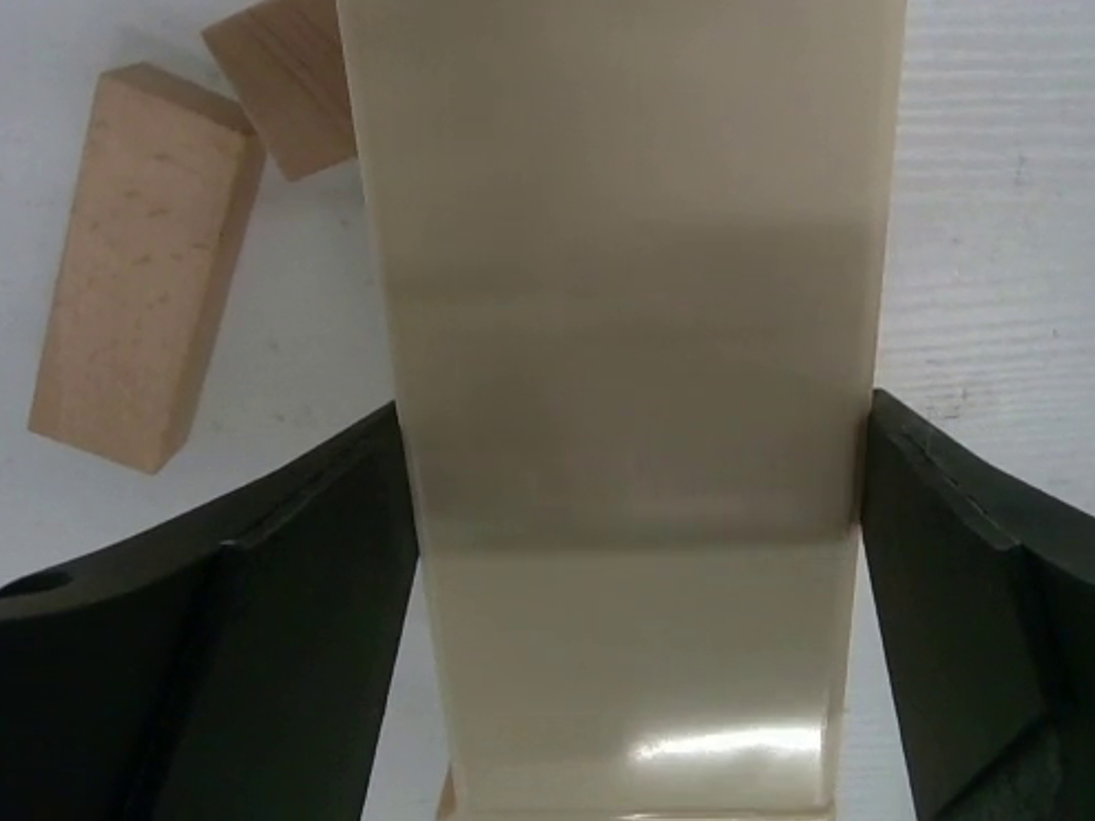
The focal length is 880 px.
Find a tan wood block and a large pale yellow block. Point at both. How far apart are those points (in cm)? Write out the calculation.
Tan wood block: at (142, 295), depth ~ 18.4 cm
Large pale yellow block: at (629, 184), depth ~ 11.8 cm
Offset across the image ~ 10.8 cm
Depth offset = 18.4 - 11.8 = 6.6 cm
Distance = sqrt(offset across the image**2 + depth offset**2) = sqrt(10.8**2 + 6.6**2) = 12.7 cm
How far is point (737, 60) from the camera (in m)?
0.112
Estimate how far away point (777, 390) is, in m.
0.130
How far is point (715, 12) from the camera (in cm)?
11.0
